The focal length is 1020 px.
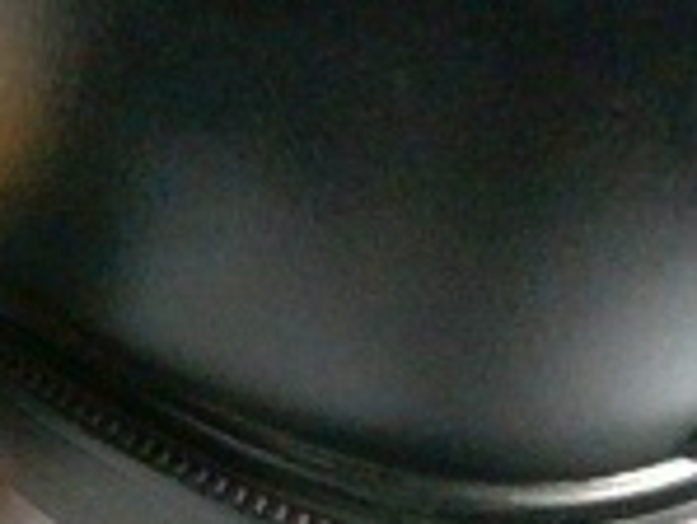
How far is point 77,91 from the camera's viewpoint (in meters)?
0.060

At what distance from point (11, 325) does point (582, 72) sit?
5.1 centimetres

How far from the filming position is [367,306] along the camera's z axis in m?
0.062

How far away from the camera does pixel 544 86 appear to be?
50mm

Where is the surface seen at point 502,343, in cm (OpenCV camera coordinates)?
(0.9, 0.5, 6.2)

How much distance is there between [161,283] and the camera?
0.223 ft

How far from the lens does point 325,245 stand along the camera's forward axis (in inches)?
2.38

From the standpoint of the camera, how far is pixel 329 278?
6.2 centimetres

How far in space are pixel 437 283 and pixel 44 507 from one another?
1.86 inches

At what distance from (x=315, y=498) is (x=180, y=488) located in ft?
0.033

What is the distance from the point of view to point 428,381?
0.065 m

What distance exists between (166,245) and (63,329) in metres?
0.017

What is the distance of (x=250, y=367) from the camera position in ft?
0.228

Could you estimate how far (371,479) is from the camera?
2.77 inches

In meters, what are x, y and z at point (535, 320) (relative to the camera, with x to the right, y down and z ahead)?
(0.011, 0.004, 0.061)

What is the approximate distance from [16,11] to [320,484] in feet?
0.121

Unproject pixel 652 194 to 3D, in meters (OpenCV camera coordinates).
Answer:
(0.016, -0.004, 0.055)
